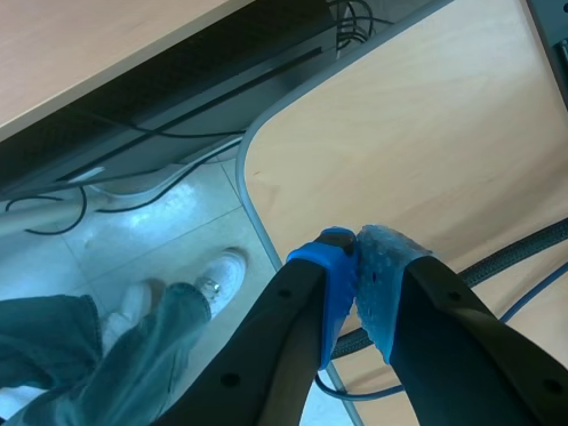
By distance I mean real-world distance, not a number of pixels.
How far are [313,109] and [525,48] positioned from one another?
0.511 ft

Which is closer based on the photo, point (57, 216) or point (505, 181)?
point (505, 181)

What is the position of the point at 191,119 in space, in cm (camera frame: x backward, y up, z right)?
(-63.2, 12.8, -12.6)

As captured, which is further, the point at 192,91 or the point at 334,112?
the point at 192,91

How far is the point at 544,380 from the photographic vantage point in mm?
63

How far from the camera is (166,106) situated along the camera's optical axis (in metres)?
0.535

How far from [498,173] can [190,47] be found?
349 mm

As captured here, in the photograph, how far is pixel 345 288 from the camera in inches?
4.68

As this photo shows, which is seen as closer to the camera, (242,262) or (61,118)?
(61,118)

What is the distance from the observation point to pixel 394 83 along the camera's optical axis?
32.3 cm

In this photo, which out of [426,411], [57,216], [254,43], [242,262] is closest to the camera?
[426,411]

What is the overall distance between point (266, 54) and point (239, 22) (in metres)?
0.045

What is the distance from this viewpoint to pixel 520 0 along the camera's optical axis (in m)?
0.305

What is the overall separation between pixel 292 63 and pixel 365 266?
504mm

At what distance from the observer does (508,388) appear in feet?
0.208

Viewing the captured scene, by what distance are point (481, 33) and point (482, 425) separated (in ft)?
1.016

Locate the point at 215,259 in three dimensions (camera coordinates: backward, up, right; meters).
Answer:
(-1.132, -0.118, -0.169)

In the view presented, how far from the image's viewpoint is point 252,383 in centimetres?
6.6

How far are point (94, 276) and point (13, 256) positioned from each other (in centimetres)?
21.7

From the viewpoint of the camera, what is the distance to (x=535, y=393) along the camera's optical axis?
0.061m

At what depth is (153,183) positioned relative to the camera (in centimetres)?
113.3

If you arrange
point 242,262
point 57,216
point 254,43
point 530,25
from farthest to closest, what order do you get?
point 242,262, point 57,216, point 254,43, point 530,25

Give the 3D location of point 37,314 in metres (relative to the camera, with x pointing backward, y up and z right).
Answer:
(-0.887, -0.197, -0.475)
